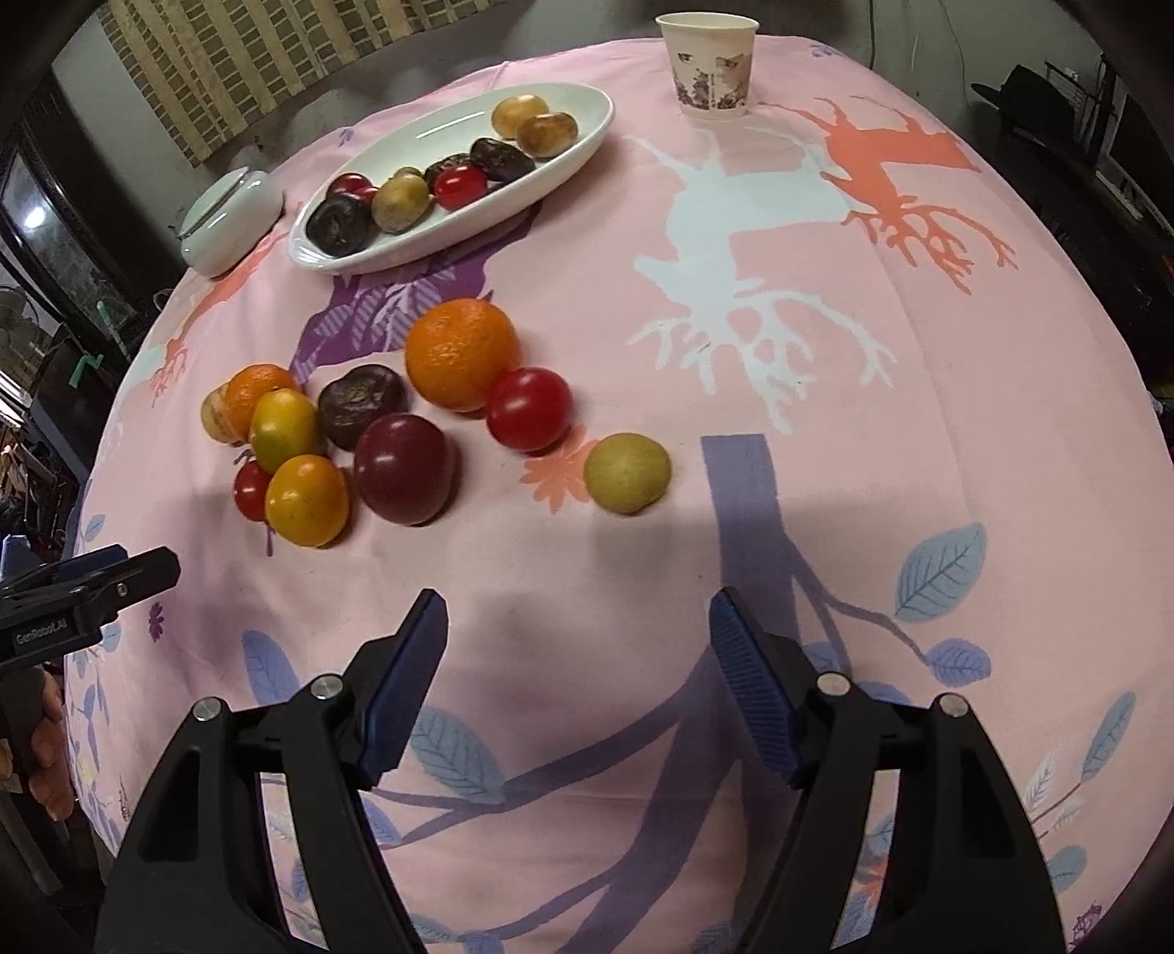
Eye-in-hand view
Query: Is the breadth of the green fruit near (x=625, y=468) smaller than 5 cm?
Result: yes
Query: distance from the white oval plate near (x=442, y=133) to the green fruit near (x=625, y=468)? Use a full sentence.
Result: The straight-line distance between the white oval plate near (x=442, y=133) and the green fruit near (x=625, y=468) is 37.6 cm.
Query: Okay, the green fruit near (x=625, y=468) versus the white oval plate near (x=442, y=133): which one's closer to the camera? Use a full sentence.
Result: Between the white oval plate near (x=442, y=133) and the green fruit near (x=625, y=468), the nearer to the camera turns out to be the green fruit.
